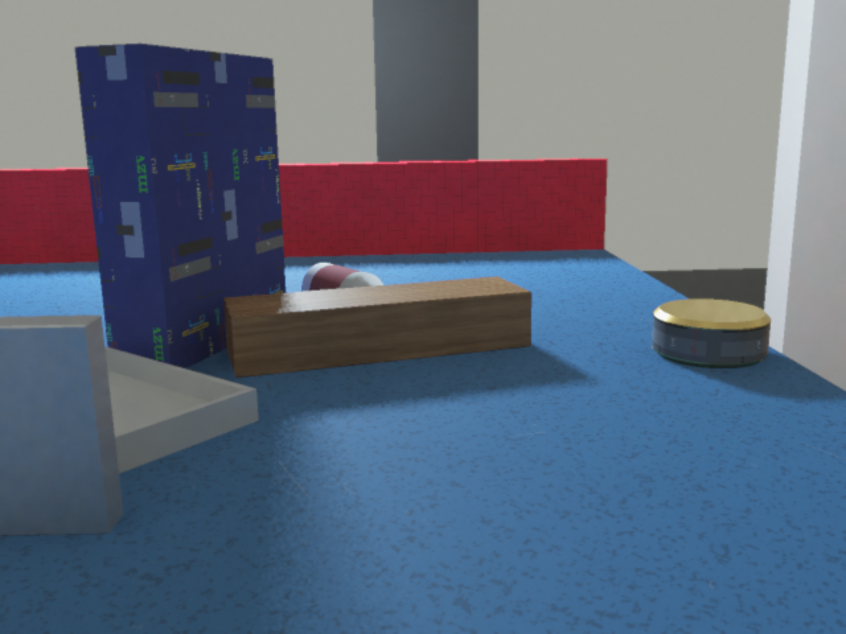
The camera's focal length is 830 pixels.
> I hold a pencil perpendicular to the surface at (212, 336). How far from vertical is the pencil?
~90°
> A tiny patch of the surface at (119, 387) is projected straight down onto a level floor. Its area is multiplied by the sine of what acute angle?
~90°
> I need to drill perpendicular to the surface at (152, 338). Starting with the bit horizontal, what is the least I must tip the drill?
~0°
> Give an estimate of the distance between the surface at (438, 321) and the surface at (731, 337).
~21.5 cm
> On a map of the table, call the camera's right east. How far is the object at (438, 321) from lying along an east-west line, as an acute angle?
~18°
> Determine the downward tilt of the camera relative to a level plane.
~14°
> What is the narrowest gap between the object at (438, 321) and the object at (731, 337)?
~9.4 cm
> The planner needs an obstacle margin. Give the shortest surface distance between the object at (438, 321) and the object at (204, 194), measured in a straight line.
~0.8 cm
